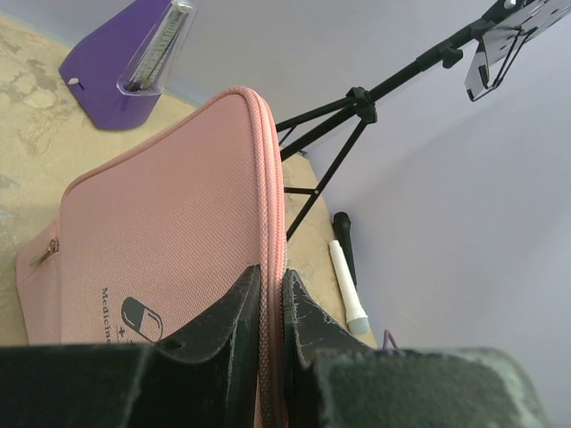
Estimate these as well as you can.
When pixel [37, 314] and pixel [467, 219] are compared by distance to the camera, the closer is pixel [37, 314].
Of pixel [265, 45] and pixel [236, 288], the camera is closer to pixel [236, 288].
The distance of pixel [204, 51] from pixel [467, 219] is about 66.3 centimeters.
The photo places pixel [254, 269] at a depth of 13.6 centimeters.
